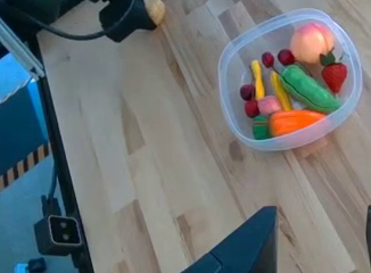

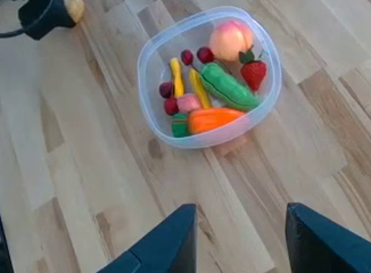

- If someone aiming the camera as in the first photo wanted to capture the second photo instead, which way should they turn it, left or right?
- right
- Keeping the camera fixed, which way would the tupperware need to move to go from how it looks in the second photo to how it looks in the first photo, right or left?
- right
